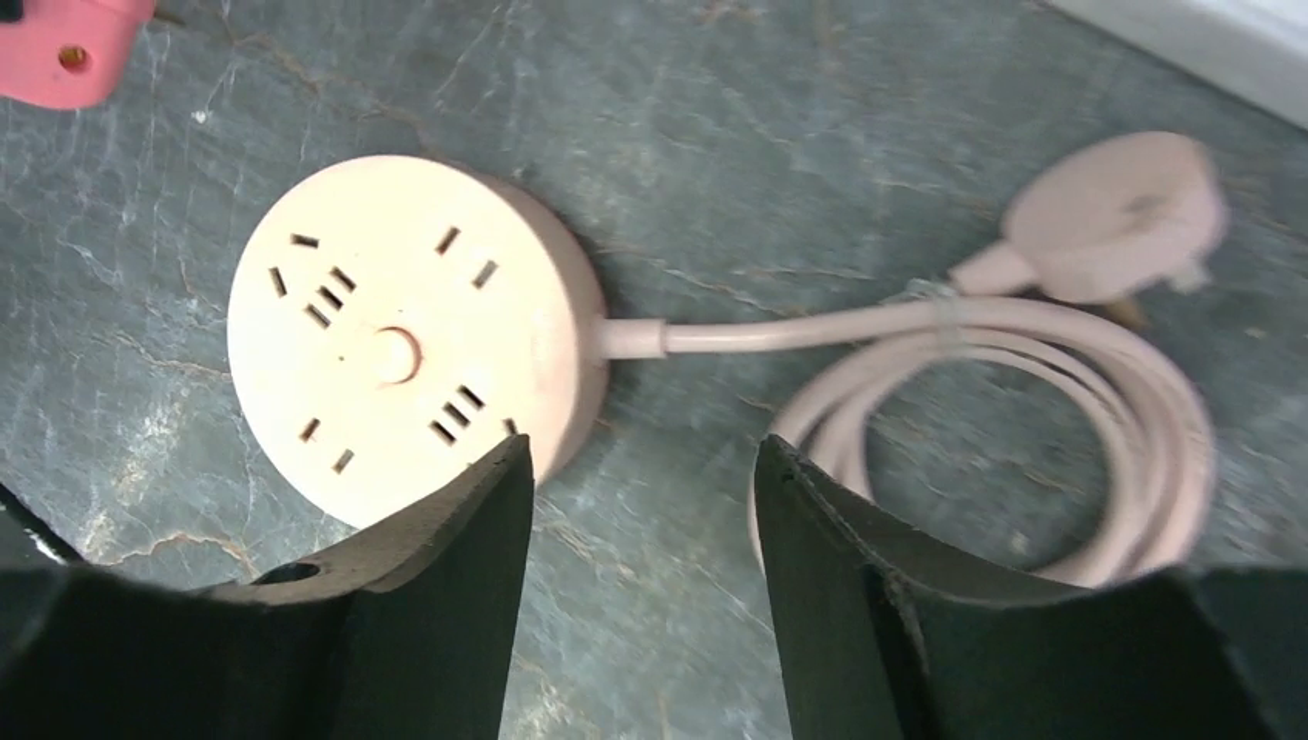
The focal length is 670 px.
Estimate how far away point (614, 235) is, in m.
0.185
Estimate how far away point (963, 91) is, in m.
0.163
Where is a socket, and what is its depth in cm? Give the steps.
Position in the image: (415, 309)
Edges: (233, 376), (594, 279)
Apparent size = √((594 − 233)² + (376 − 279)²) = 374 px
Actual size ≈ 10.3 cm
Depth = focal length × actual size ÷ apparent size = 670 × 10.3 ÷ 374 = 18.5 cm
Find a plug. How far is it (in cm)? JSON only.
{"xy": [1114, 224], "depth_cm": 13.2}
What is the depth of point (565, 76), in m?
0.181
